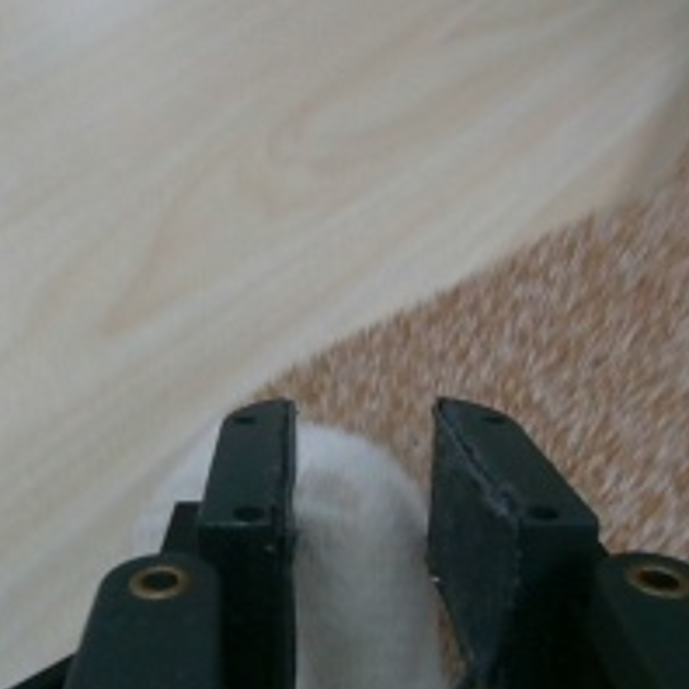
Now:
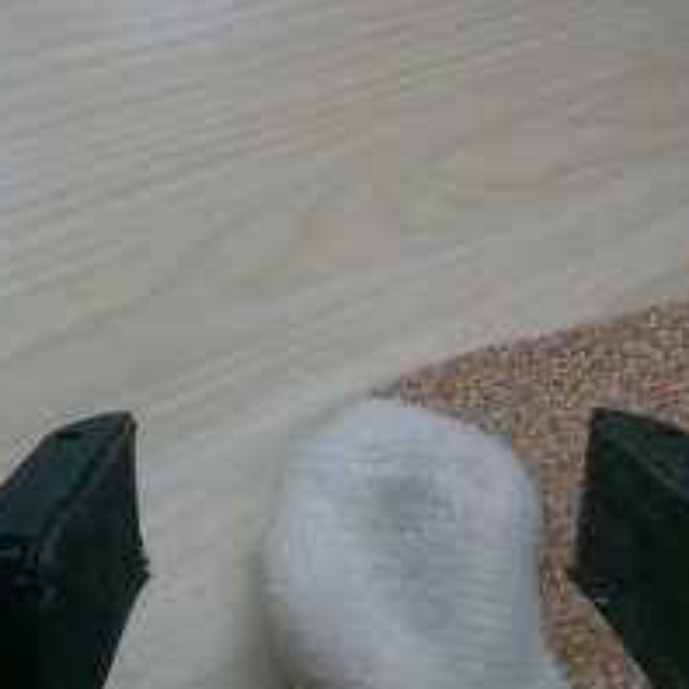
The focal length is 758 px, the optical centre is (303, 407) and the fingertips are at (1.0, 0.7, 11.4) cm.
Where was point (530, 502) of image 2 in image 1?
[400, 495]
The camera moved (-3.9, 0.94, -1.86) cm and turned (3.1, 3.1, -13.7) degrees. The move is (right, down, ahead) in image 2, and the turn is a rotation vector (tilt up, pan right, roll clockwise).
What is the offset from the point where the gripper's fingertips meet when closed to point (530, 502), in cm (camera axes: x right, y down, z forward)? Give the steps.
In image 1: (400, 495)
Lens distortion: small
With the camera's turn undone = (400, 495) rotated by (-3.1, -3.1, 13.7) degrees = (331, 552)
Shift in x = 331 − 530 = -199 px
Pixels from centre = 331 − 303 = 28 px
Depth = (focal length × move right − pixels from centre × move ahead) ÷ shift = (758 × (-3.9) − 28 × (-1.86)) ÷ (-199) = (-2956.2 − (-52.08)) ÷ (-199) = -2904.12 ÷ (-199) = 14.6 cm
Right of the camera = (x − centre x) × depth ÷ focal length = (530 − 303) × 14.6 ÷ 758 = 4.4 cm
Down from the camera = (y − centre y) × depth ÷ focal length = (502 − 407) × 14.6 ÷ 758 = 1.8 cm
Offset = (right, down, depth) − fingertips = (4.4, 1.8, 14.6) − (1.0, 0.7, 11.4) = (3.4, 1.1, 3.2) cm
Between the fingers? no
